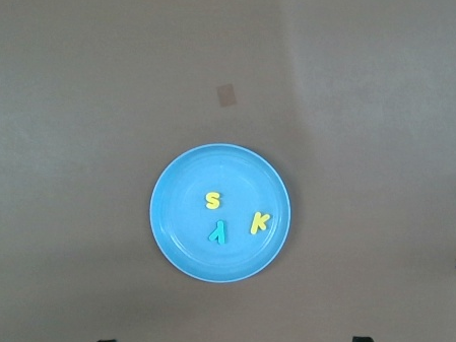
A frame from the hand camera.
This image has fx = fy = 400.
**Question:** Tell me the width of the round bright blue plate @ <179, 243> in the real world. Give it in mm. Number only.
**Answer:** 200

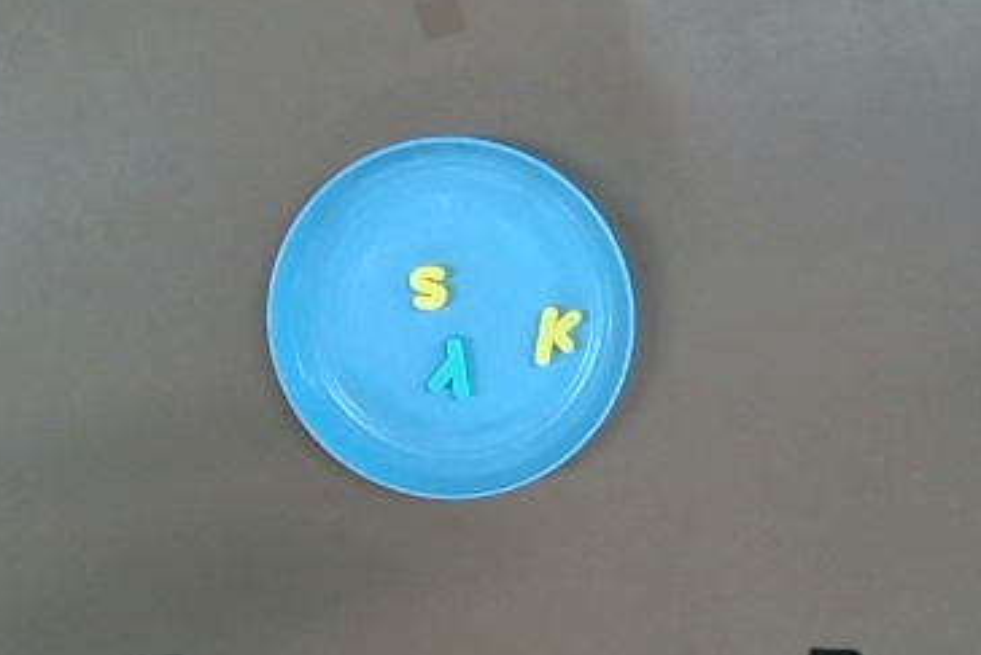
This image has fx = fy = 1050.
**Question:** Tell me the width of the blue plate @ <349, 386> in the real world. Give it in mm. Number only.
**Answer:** 198

